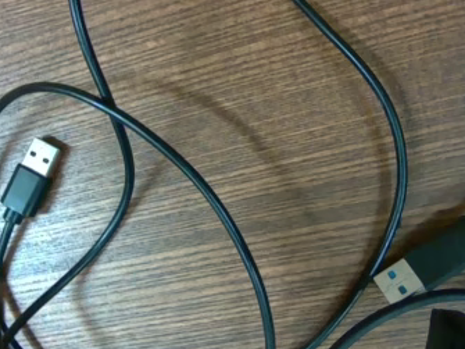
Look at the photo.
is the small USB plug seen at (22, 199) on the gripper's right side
No
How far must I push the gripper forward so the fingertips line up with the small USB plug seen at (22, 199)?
Approx. 84 millimeters
